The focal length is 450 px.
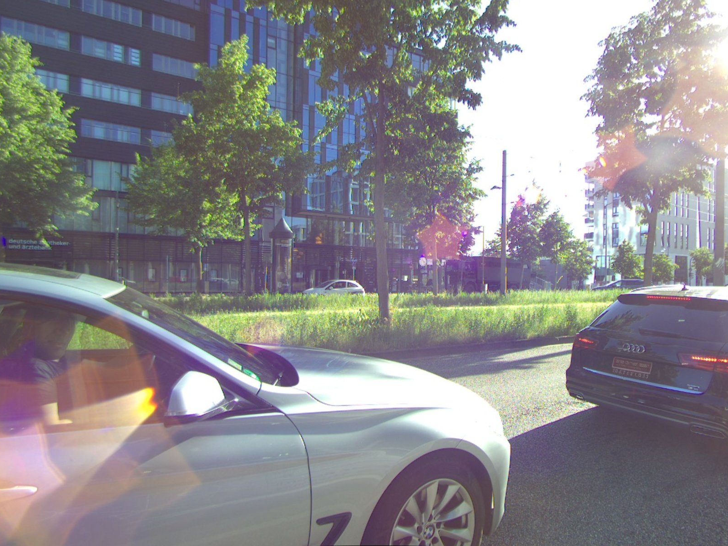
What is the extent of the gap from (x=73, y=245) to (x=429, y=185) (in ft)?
102

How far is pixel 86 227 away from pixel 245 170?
1052 inches

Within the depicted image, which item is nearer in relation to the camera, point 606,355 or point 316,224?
point 606,355

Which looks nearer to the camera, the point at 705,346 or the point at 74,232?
the point at 705,346

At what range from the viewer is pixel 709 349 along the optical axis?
3.66 metres

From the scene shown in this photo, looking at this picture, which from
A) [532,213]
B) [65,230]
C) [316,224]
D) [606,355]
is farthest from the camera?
[316,224]

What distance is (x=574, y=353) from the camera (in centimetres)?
476

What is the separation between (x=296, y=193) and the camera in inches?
836

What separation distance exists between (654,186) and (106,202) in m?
40.0

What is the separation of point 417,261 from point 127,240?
3069 centimetres

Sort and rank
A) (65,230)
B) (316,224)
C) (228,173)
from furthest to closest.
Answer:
(316,224) → (65,230) → (228,173)

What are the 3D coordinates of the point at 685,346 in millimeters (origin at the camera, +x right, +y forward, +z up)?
(2763, 3770, -610)

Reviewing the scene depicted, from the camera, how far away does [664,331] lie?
402 cm

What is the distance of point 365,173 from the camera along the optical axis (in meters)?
8.89

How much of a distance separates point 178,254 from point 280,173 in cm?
2665

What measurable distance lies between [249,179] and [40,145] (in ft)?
43.2

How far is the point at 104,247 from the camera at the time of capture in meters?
38.6

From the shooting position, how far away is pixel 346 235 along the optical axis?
182ft

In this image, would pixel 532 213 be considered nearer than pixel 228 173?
No

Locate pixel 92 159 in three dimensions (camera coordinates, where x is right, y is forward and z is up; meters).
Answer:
(-22.85, 38.36, 9.23)

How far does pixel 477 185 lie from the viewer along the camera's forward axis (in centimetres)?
2381

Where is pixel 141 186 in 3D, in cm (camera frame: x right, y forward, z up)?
(-1324, 2707, 495)

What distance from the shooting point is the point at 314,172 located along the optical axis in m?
9.03
